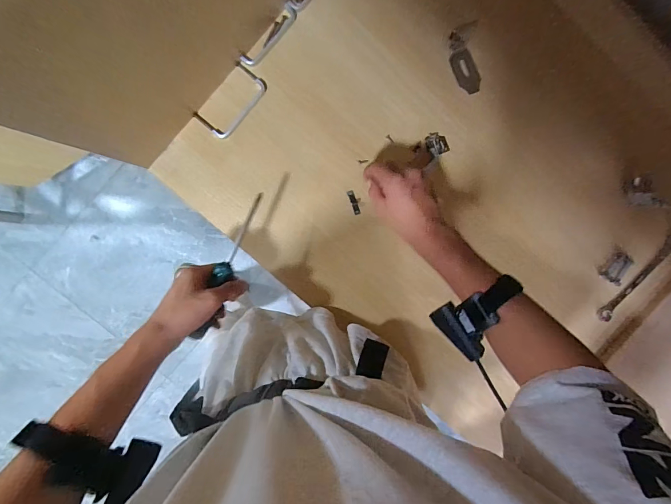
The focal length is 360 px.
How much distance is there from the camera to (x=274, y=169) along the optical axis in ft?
1.751

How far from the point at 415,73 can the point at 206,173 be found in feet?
1.123

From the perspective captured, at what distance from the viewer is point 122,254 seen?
122.2 centimetres

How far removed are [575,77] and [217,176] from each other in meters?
0.574

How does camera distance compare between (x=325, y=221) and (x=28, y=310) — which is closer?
(x=325, y=221)

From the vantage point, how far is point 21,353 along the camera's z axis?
124.2cm

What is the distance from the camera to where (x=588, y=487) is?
226 mm

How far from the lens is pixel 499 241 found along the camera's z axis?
1.822 feet

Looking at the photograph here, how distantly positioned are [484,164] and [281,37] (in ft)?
1.150

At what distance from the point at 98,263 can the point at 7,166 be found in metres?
0.369

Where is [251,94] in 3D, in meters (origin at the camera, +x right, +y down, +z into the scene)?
(-0.121, -0.226, 0.517)

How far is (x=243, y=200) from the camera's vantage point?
0.536 meters

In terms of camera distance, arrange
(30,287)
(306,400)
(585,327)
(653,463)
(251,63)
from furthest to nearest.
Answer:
1. (30,287)
2. (585,327)
3. (251,63)
4. (306,400)
5. (653,463)

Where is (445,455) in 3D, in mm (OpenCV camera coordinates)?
(74, 137, 243)

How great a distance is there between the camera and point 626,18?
506mm

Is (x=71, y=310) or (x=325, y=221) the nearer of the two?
(x=325, y=221)

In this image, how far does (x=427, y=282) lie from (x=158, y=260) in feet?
3.288

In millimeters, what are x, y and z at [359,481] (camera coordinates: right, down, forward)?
(16, 149, 234)

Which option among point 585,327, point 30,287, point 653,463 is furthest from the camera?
point 30,287

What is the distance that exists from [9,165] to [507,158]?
134.5 centimetres

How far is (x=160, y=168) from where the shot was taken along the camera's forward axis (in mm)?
515

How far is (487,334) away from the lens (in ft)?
1.287

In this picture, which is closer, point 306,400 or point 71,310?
point 306,400
